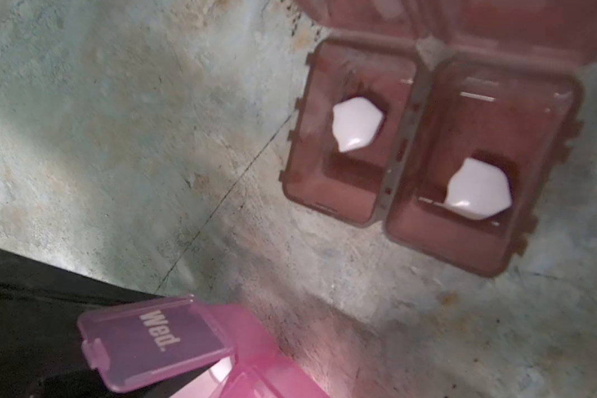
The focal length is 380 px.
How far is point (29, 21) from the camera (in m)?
0.192
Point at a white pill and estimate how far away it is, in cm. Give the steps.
Location: (357, 121)
Edges: (332, 131), (383, 114)
Apparent size = sqrt((383 - 332)^2 + (131 - 114)^2) = 54 px
Physical size: about 1.4 cm
Distance from the camera = focal length * physical size / apparent size = 380 * 1.4 / 54 = 9.9 cm
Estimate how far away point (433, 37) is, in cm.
9.8
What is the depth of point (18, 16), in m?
0.197
